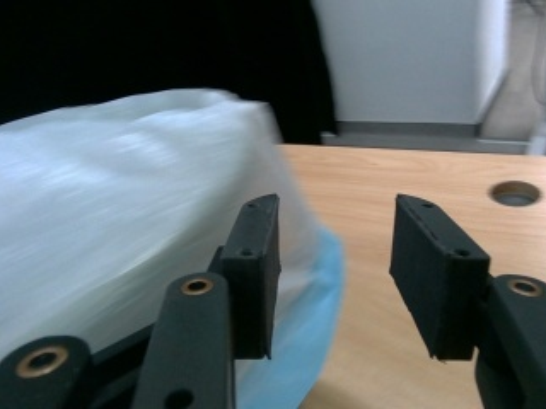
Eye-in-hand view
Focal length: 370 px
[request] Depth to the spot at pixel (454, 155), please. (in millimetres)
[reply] about 468 mm
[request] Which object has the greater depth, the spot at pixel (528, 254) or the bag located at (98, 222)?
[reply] the spot at pixel (528, 254)
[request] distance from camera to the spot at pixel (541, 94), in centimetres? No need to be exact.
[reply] about 182 cm
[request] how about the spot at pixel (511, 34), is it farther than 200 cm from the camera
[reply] yes
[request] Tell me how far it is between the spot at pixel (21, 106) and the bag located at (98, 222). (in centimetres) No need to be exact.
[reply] about 122 cm
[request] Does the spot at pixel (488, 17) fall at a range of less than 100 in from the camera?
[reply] yes
